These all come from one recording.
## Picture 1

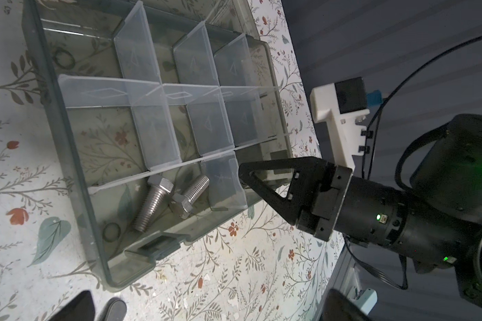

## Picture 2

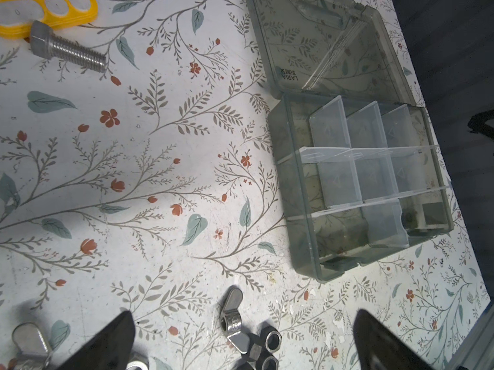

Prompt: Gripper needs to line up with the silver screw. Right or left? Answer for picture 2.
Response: left

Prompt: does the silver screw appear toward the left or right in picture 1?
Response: left

